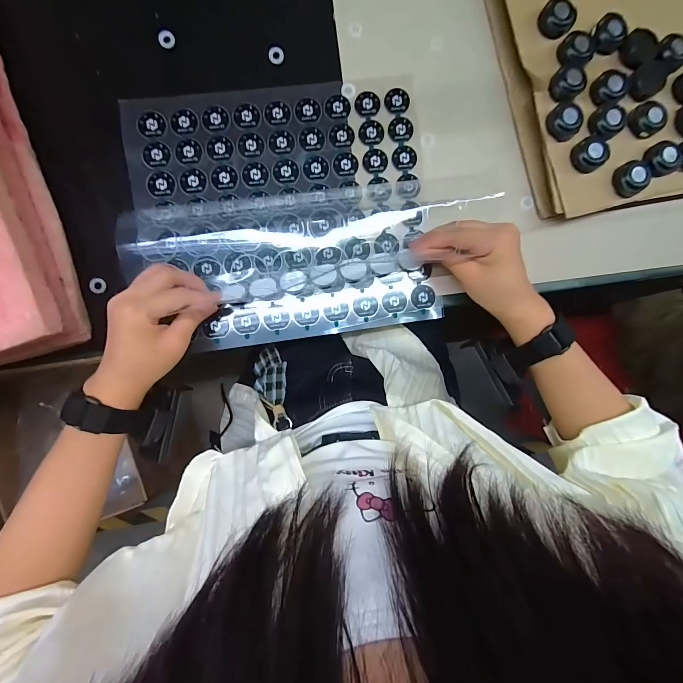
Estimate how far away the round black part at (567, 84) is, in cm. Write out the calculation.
Edge pixels: (548, 84), (586, 84)
True span ≈ 3.5 cm
Apparent span = 586 − 548 = 38 px
Focal length ≈ 320 px
Depth = focal length × true span ÷ apparent span = 320 × 3.5 ÷ 38 = 29.5 cm
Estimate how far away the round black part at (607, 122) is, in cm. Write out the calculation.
Edge pixels: (587, 122), (626, 122)
True span ≈ 3.6 cm
Apparent span = 626 − 587 = 39 px
Depth = focal length × true span ÷ apparent span = 320 × 3.6 ÷ 39 = 29.5 cm
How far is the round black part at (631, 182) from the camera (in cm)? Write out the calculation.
Edge pixels: (614, 190), (649, 169)
True span ≈ 3.8 cm
Apparent span = √((649 − 614)² + (190 − 169)²) = 41 px
Depth = focal length × true span ÷ apparent span = 320 × 3.8 ÷ 41 = 29.7 cm
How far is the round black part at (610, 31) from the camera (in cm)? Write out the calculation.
Edge pixels: (609, 12), (609, 54)
True span ≈ 3.9 cm
Apparent span = 54 − 12 = 42 px
Depth = focal length × true span ÷ apparent span = 320 × 3.9 ÷ 42 = 29.7 cm
